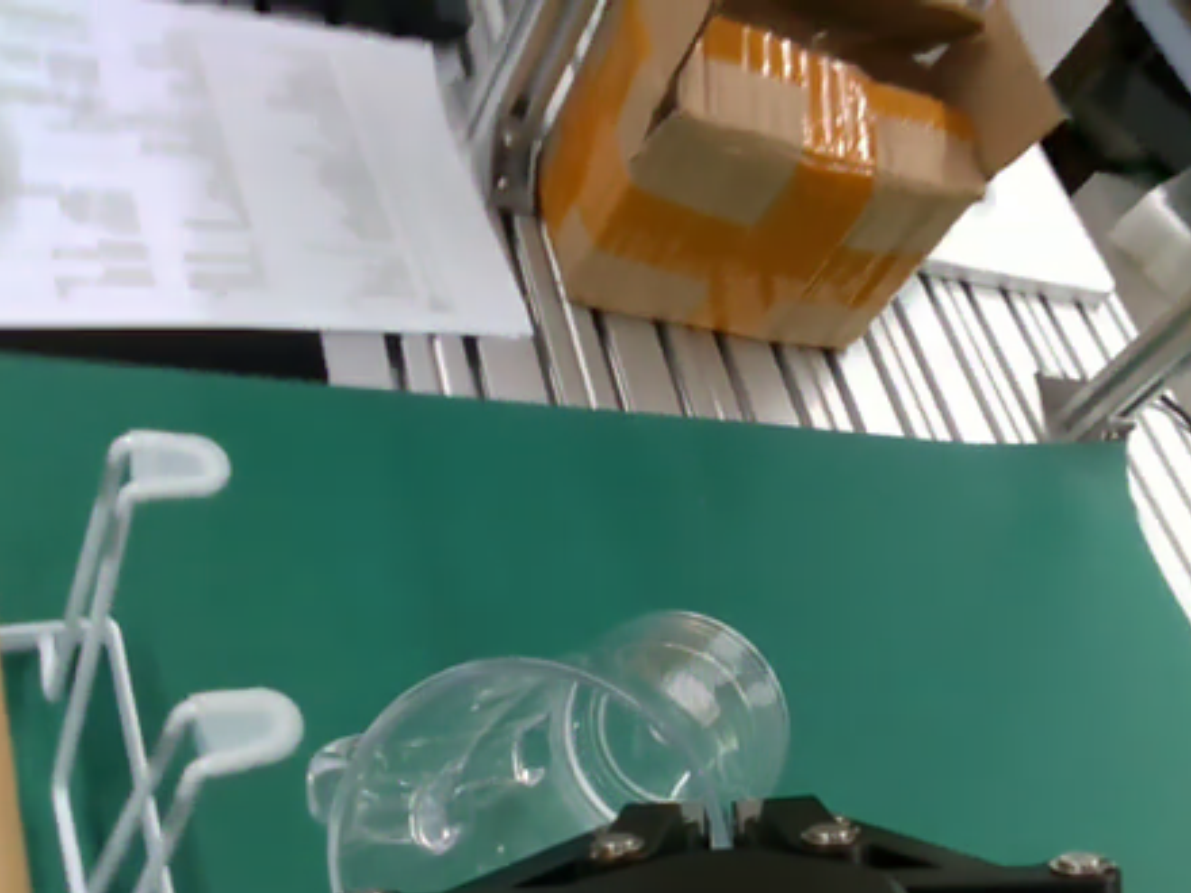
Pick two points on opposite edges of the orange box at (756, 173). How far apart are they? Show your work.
Real size ≈ 25.6 cm
Edges: (542, 173), (994, 173)
Size in the image = 994 - 542 = 452 px
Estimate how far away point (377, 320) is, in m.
0.597
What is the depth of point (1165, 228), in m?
1.890
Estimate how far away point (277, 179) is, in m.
0.618
